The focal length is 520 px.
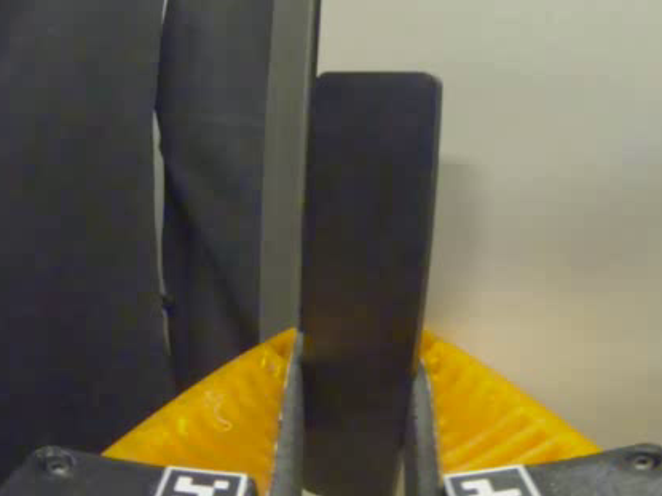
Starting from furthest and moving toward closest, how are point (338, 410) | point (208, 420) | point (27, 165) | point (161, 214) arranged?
point (161, 214), point (27, 165), point (338, 410), point (208, 420)

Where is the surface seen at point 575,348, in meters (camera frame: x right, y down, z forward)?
(0.068, 0.036, 0.132)

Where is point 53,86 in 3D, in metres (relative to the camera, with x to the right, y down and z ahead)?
(-0.484, -0.287, 0.744)

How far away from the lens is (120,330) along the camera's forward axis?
93.0cm

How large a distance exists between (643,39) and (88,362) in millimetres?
1018

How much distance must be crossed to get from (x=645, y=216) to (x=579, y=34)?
56 millimetres

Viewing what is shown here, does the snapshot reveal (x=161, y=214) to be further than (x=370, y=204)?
Yes

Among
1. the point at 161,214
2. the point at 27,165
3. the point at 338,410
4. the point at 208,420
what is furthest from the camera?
the point at 161,214

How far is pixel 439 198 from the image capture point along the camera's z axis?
14.1 centimetres

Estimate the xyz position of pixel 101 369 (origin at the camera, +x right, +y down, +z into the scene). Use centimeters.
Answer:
(-44.5, 29.2, 91.9)

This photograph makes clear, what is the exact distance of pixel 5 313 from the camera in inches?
30.27

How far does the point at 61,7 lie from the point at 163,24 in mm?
215

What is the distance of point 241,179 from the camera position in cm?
82.4

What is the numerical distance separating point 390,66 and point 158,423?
12.2 centimetres

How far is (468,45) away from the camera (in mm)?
125

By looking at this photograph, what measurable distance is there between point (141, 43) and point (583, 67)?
906mm

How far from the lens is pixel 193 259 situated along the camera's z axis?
2.998 feet

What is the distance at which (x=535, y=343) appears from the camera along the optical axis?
0.138 metres

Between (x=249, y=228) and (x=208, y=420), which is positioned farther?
(x=249, y=228)

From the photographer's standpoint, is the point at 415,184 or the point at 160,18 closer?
the point at 415,184

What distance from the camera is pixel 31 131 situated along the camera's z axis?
739mm

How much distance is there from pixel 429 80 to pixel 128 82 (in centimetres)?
88.2

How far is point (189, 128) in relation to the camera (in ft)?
2.832
